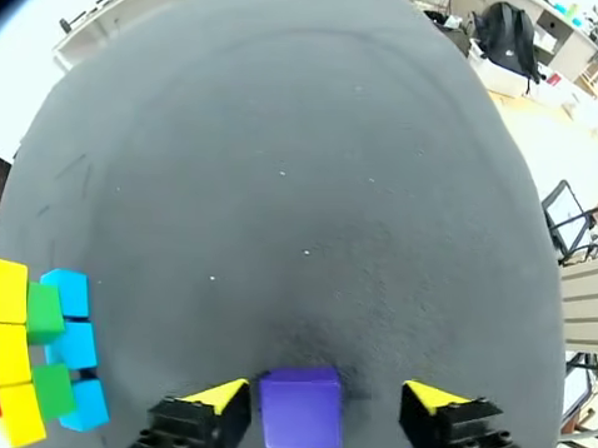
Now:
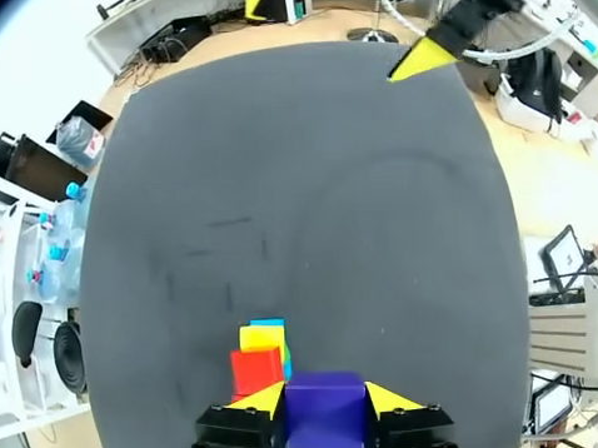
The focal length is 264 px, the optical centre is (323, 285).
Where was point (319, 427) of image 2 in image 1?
moved
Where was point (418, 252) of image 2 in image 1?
[291, 128]
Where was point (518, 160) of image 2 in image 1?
hidden
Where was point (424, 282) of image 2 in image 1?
[303, 173]
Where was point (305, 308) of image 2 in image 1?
[108, 253]
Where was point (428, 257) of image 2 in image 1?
[312, 132]
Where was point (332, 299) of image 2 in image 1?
[138, 232]
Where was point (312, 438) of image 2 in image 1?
moved
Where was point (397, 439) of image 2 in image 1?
on the gripper
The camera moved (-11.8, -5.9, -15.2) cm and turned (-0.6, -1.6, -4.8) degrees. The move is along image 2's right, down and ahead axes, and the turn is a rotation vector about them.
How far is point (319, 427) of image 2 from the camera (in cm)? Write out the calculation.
Same point in image 1: it moved, so can't triangulate
Estimated depth ≈ 9.5 cm
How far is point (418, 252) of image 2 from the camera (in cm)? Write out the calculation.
Same point in image 1: (291, 128)
Lens distortion: too large to triangulate
Estimated depth ≈ 29.0 cm
